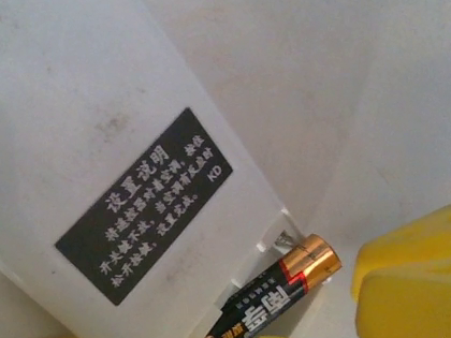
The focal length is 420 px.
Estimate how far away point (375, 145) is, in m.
0.144
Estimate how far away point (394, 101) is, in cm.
14.8
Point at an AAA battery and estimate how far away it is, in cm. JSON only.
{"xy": [265, 310], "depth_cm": 9.7}
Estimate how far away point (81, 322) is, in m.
0.076
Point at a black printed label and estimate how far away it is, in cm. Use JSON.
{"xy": [143, 207], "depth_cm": 7.8}
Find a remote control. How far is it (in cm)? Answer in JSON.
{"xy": [25, 94], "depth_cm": 6.6}
